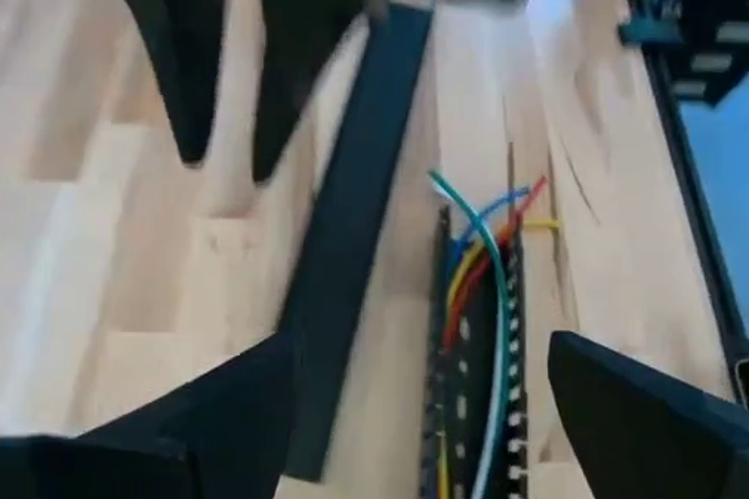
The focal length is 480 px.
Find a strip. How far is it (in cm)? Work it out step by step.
Pixel: (338, 253)
Opposite edges: (307, 231), (374, 247)
Size in pixels = sqrt((374 - 307)^2 + (247 - 231)^2) = 69 px
Real size ≈ 4.9 cm
Distance from the camera = focal length * real size / size in pixels = 480 * 4.9 / 69 = 34.1 cm
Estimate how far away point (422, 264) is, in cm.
32.9
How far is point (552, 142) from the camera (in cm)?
37.3
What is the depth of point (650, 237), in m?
0.344
